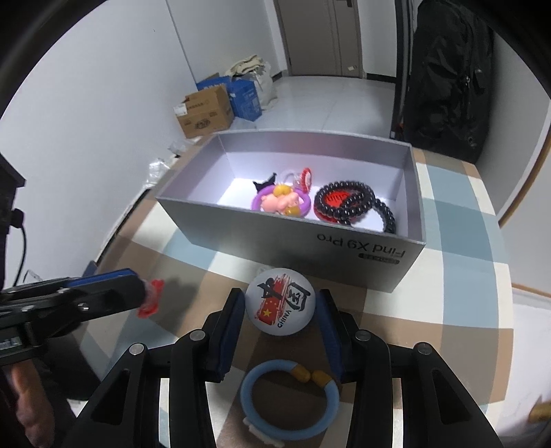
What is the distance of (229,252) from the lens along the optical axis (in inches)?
6.71

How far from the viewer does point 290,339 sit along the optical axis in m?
0.13

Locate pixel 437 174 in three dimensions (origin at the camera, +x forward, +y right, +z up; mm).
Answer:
(189, 181, 76)

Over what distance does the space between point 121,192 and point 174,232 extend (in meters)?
0.89

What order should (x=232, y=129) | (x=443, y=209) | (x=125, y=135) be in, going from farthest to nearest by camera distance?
(x=232, y=129), (x=125, y=135), (x=443, y=209)

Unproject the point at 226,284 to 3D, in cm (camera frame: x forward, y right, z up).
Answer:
(15.9, -4.3, -3.5)

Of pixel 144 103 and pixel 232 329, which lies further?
pixel 144 103

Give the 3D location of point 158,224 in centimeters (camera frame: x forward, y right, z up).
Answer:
(21.3, -14.0, 1.7)

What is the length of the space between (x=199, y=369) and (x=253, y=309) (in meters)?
0.06

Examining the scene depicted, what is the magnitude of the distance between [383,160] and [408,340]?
0.450 feet

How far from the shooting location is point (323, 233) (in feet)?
0.34

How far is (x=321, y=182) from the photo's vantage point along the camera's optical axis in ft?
0.64

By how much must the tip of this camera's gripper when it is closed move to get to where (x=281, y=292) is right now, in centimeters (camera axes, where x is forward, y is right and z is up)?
(-0.9, -0.1, 0.6)

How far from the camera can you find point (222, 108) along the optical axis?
88.1 centimetres

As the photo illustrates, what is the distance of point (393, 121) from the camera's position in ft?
2.59

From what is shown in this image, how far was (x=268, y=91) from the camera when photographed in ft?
4.13

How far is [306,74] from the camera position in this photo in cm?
183.3

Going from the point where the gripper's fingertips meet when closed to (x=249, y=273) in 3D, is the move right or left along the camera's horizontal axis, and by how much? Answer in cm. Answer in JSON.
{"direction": "left", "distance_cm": 2.6}

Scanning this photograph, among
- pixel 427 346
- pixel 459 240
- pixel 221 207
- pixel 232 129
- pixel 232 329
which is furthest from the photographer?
pixel 232 129

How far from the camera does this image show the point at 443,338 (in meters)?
0.10

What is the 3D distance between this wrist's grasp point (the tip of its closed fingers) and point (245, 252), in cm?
4.8

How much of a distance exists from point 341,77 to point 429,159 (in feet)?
7.29

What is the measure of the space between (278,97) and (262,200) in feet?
5.64

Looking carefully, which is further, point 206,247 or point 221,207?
point 206,247

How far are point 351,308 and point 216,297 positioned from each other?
9.9 cm

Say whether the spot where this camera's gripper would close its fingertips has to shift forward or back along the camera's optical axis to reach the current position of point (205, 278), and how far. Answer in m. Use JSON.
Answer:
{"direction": "forward", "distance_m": 0.036}

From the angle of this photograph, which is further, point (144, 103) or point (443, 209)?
point (144, 103)
